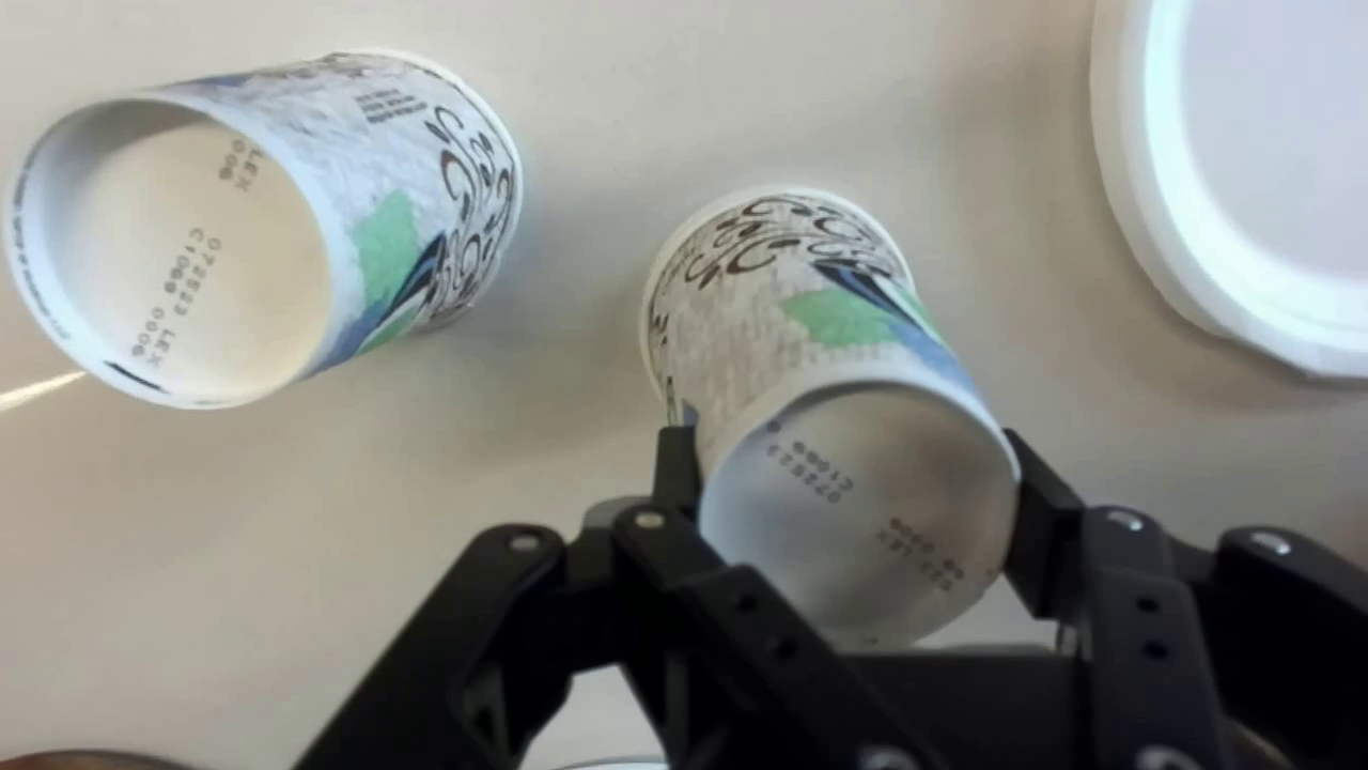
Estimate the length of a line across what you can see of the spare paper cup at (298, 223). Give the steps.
Actual size ~ 13.3 cm
Opposite edges: (16, 287), (521, 174)
Size in pixels = sqrt((521 - 16)**2 + (287 - 174)**2) = 517 px
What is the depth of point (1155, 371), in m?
0.28
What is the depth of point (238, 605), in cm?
30.7
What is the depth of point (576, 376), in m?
0.28
